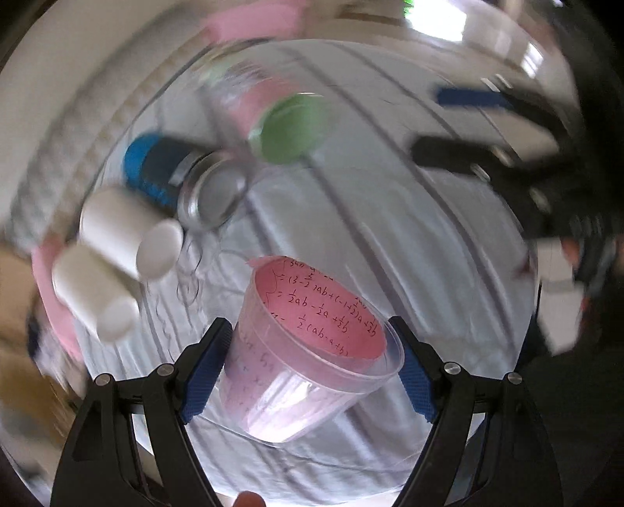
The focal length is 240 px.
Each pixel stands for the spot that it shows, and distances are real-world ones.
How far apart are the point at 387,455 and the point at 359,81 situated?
337mm

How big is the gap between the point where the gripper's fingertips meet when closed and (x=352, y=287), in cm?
4.2

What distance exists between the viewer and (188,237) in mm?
189

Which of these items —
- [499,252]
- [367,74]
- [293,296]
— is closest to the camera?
[293,296]

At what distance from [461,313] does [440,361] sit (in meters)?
0.085

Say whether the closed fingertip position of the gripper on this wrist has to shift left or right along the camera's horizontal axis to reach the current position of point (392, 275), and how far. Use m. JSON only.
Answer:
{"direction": "right", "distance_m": 0.058}

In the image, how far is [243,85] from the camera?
0.471ft

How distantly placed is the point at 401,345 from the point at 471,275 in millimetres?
98

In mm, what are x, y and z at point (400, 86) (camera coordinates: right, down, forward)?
(99, -179, 192)

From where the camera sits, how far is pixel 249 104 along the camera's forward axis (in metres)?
0.141

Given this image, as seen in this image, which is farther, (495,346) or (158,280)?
(158,280)

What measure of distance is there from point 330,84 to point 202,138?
0.147 metres

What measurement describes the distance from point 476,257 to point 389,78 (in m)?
0.204

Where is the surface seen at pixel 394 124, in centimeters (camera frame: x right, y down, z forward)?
(7.9, -11.8, 18.0)

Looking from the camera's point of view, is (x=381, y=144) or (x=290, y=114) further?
(x=381, y=144)

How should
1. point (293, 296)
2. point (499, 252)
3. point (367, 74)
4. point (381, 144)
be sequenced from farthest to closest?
point (367, 74) → point (381, 144) → point (499, 252) → point (293, 296)

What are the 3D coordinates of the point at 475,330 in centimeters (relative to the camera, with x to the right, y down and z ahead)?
(11.8, 5.2, 13.1)

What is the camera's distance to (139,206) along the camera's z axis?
0.154 metres

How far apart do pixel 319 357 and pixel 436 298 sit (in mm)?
115

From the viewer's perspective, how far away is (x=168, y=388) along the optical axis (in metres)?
0.060

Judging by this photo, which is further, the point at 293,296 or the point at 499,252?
the point at 499,252

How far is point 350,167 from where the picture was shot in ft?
0.583

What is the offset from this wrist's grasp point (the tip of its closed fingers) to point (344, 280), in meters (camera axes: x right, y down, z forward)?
(0.025, -0.019, 0.027)

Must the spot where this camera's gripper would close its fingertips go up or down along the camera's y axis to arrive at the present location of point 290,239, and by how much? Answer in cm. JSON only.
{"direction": "up", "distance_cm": 4.7}

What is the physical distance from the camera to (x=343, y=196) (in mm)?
173

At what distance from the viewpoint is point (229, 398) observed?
0.265 feet

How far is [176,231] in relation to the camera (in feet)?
0.560
